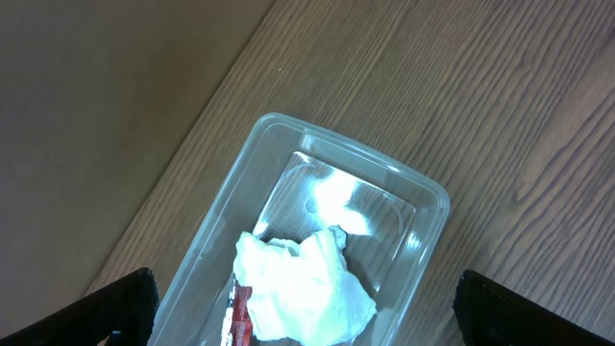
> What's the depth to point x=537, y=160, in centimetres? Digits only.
32.7
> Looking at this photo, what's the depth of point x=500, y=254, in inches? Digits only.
12.5
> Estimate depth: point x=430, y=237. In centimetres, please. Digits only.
24.3
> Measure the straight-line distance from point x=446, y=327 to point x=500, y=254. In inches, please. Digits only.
3.7
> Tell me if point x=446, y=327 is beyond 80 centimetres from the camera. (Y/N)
N.
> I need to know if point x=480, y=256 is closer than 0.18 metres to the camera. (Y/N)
N.
